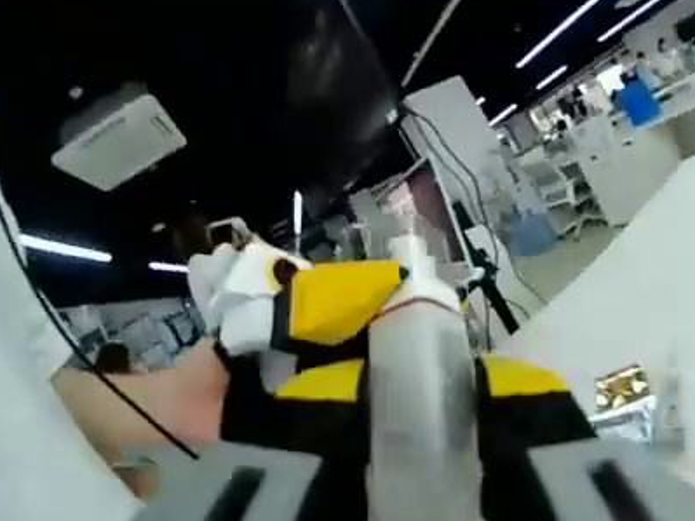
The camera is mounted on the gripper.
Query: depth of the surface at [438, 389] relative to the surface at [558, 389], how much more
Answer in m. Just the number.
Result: 0.022
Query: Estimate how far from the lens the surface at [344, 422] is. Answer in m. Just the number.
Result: 0.079
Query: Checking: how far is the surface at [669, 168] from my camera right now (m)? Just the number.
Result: 1.817
